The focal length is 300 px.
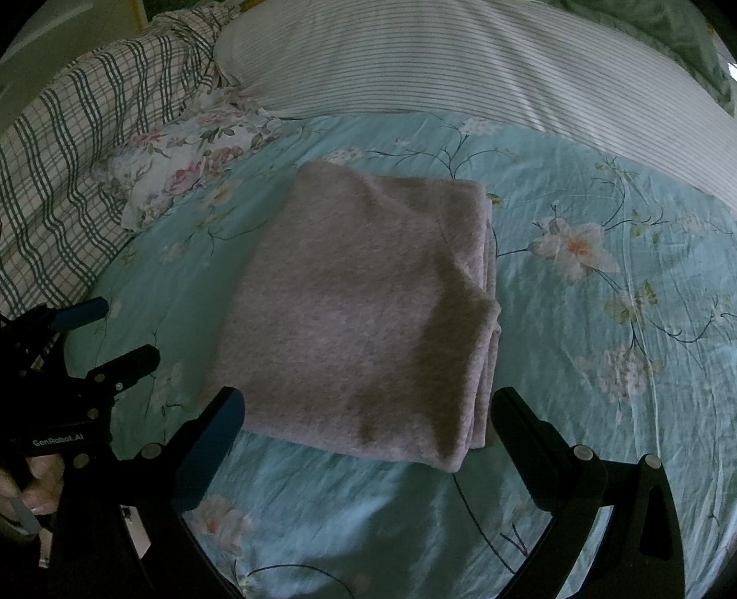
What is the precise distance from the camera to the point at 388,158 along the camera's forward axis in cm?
40.9

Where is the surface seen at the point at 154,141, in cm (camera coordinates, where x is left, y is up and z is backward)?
(45.5, 33.8, -43.8)

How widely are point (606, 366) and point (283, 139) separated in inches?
24.96

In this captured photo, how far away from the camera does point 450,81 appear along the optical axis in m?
0.405

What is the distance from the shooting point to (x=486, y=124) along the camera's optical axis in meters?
0.416

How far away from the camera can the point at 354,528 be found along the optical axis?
147 mm

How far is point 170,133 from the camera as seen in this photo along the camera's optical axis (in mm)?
461

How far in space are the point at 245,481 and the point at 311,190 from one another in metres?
0.276

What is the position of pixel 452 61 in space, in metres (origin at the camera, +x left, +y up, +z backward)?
(-0.145, 0.414, -0.374)

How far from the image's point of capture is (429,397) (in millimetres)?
169

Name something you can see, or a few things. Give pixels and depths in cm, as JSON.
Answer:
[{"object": "garment", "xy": [361, 314], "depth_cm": 21.0}]

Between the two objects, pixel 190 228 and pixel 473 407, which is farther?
pixel 190 228

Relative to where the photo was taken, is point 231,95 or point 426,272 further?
point 231,95

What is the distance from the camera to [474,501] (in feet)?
0.462

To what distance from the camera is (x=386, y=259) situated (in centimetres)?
23.1

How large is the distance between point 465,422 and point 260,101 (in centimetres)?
76.7

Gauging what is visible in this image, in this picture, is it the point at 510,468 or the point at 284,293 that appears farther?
the point at 284,293

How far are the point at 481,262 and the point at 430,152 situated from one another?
0.869 feet
